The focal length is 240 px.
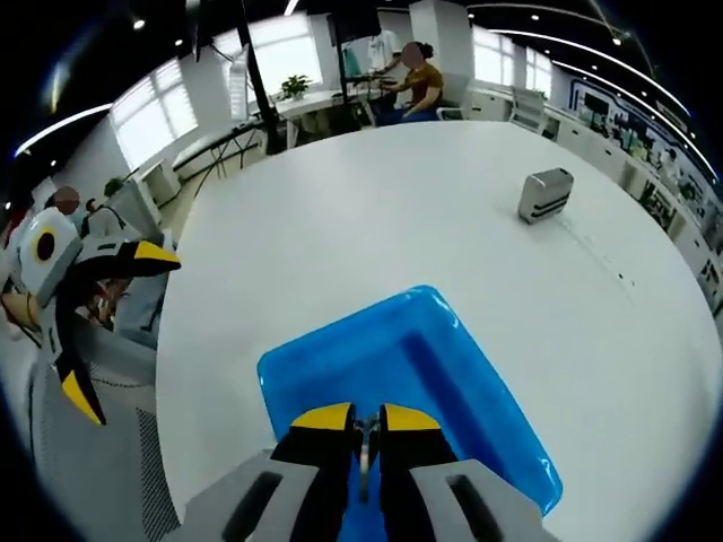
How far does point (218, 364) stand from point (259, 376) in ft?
0.321

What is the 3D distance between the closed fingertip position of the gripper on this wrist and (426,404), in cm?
4.9

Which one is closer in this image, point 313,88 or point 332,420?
point 332,420

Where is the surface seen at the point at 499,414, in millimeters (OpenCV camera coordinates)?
(70, 65, 97)

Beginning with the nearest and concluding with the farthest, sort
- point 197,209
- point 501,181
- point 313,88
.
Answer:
1. point 501,181
2. point 197,209
3. point 313,88

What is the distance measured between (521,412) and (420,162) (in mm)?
419

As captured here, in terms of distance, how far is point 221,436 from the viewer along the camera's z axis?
0.469ft

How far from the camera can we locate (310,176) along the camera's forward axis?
0.392m

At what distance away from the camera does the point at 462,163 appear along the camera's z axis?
37.6 centimetres

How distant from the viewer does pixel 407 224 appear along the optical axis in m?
0.273

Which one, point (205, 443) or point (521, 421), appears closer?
point (521, 421)

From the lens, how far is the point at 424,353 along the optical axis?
0.167 meters

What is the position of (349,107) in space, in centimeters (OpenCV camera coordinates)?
(-11.2, -137.3, 142.5)

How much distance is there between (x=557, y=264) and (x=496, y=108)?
2859 mm

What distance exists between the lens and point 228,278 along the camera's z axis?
9.96 inches

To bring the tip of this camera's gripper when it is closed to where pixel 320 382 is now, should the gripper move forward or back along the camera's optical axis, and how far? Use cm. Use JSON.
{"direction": "forward", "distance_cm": 4.0}

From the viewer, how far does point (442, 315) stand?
134 millimetres

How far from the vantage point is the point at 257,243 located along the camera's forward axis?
286mm

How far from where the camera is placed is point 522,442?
0.084 meters

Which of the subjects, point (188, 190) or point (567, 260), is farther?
point (188, 190)

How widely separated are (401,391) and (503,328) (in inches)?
4.05

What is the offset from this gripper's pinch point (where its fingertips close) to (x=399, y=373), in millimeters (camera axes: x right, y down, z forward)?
(21, 0, 40)

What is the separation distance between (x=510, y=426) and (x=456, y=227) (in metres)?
0.225

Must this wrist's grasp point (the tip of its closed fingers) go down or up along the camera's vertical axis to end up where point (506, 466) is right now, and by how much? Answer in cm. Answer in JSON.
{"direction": "down", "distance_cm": 3.4}

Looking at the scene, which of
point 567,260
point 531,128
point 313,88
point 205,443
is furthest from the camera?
point 313,88

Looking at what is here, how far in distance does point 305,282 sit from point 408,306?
0.125 meters

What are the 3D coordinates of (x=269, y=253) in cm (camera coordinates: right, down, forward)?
(-11.5, -4.3, 27.0)
